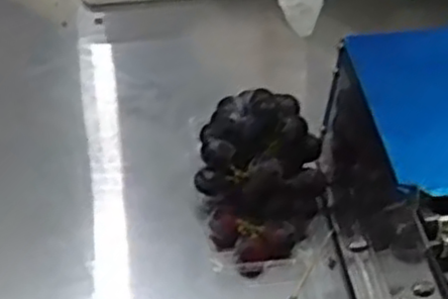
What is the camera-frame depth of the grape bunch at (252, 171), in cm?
65.4
